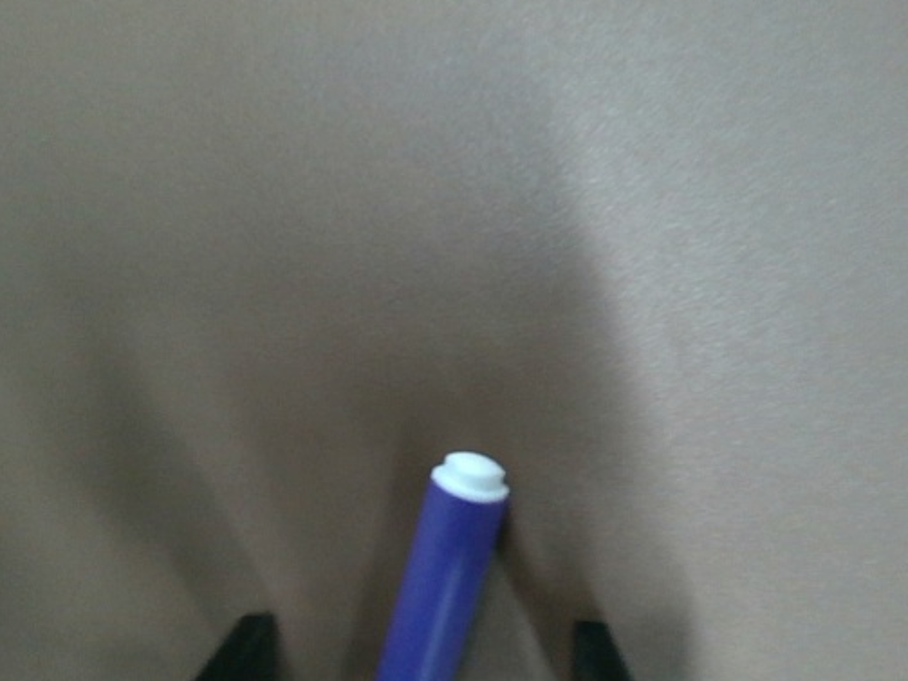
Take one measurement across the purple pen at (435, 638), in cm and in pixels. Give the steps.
True size ~ 1.4 cm
Opposite edges: (389, 626), (464, 647)
Apparent size = sqrt((464 - 389)**2 + (647 - 626)**2) = 78 px
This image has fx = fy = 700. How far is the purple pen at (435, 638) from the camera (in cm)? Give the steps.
Distance from the camera = focal length * true size / apparent size = 700 * 1.4 / 78 = 12.6 cm
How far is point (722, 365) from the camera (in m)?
0.131
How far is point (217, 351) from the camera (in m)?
0.136
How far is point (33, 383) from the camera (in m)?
0.139
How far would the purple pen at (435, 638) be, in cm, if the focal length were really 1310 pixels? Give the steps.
Distance from the camera = focal length * true size / apparent size = 1310 * 1.4 / 78 = 23.5 cm
